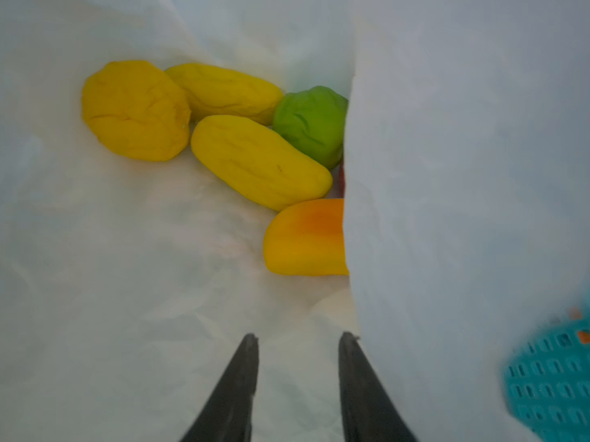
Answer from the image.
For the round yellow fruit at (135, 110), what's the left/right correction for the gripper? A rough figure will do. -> 11 cm left.
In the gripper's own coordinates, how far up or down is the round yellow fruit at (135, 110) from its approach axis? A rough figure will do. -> 5 cm up.
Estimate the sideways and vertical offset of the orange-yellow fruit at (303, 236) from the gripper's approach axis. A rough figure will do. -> 1 cm right; 3 cm down.
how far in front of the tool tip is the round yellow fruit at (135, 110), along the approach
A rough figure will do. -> 14 cm.
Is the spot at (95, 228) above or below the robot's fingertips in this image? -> Above.
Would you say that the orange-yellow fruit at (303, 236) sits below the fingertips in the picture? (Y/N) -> N.
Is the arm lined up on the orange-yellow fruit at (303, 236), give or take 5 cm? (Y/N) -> Y.
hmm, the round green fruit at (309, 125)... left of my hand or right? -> Right.
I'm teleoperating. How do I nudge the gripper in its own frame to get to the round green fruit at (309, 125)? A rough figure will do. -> 1 cm right; 3 cm up; 17 cm forward.
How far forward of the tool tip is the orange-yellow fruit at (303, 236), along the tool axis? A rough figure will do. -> 10 cm.
